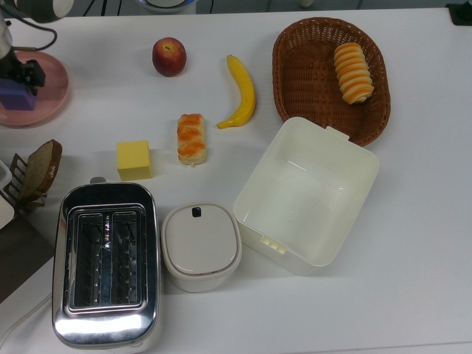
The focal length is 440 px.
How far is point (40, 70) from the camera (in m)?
0.87
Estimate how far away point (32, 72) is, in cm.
84.4
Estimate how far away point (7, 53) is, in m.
0.79
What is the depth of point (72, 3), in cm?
71.6
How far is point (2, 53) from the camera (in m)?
0.76
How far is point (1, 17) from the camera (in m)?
0.73
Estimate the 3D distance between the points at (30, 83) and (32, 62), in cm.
5.5
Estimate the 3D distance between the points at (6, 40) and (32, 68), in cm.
9.6
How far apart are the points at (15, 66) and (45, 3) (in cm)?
20.2
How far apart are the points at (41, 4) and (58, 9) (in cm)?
2.9
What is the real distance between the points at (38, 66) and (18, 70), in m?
0.04
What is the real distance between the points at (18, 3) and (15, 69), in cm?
17.8
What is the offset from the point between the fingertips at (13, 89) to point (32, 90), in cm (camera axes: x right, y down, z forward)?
4.8, 0.6, -2.0
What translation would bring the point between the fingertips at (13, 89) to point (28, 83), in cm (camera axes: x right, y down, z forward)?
5.1, -0.2, -4.8
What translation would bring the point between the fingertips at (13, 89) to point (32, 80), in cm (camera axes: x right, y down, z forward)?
5.8, -1.0, -4.2
